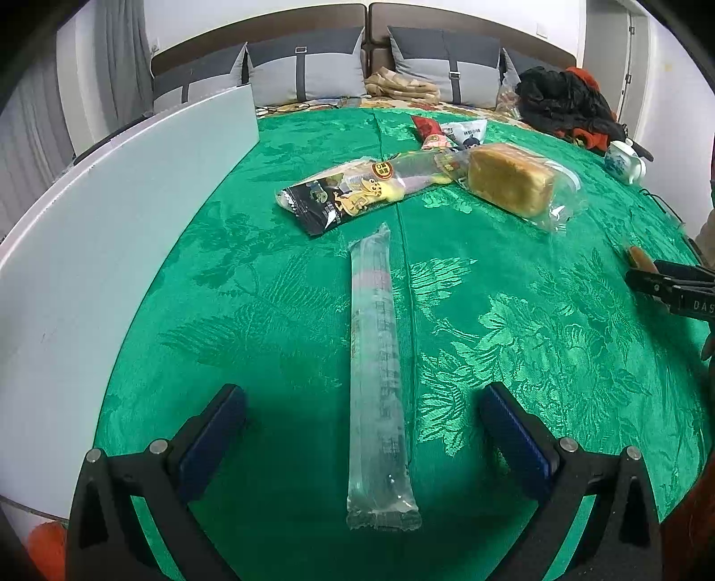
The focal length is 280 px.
Q1. Where in the image can you see a black-and-yellow packet?
A1. (340, 197)

Q2. Is the camera more than 30 cm away from the point at (518, 158)?
A2. no

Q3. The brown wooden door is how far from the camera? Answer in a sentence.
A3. This image doesn't seem to have a brown wooden door in it.

Q4. Which is nearer in depth, the point at (494, 482) or the point at (145, 381)? Answer in a sentence.
A4. Of the two, the point at (494, 482) and the point at (145, 381), the one nearest the camera is the point at (494, 482).

Q5. Locate a wrapped bread and estimate the distance from the camera (centimeters).
A5. (512, 186), 18.3 cm

